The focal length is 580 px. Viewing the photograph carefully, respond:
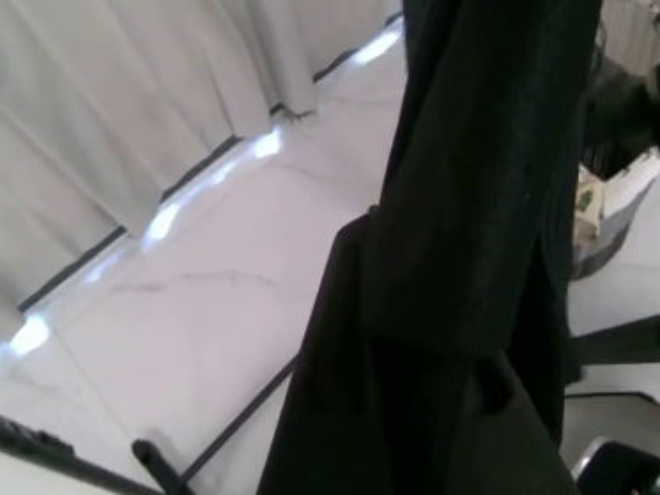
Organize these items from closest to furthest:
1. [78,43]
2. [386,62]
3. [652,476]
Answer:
[652,476], [78,43], [386,62]

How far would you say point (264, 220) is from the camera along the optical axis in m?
1.442

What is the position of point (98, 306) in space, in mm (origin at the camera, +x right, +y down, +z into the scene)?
(-557, 143, 1388)

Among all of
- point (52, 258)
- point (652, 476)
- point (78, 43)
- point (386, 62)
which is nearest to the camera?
point (652, 476)

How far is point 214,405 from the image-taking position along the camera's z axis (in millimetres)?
1206

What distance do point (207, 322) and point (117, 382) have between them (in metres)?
0.235

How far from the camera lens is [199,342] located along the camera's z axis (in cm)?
129.2

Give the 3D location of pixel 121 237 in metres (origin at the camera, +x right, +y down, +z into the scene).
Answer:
(-0.530, -0.025, 1.467)

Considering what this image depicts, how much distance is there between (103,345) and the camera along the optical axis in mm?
1330

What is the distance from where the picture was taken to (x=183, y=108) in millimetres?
1454

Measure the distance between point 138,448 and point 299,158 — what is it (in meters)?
0.803

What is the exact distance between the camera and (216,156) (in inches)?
61.26

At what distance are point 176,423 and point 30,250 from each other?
0.559 meters

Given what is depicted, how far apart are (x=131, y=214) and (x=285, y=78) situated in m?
0.519

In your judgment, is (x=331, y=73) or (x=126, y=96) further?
(x=331, y=73)

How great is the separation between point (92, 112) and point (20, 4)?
26.8 cm

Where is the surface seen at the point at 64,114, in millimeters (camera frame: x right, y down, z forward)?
(-570, -287, 1238)

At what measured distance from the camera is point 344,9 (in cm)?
155.5

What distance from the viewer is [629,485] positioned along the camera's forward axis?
0.817 meters

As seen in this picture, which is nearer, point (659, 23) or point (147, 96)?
point (659, 23)

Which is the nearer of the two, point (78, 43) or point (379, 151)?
point (78, 43)

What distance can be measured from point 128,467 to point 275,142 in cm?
87.7

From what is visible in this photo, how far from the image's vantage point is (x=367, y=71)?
1651mm
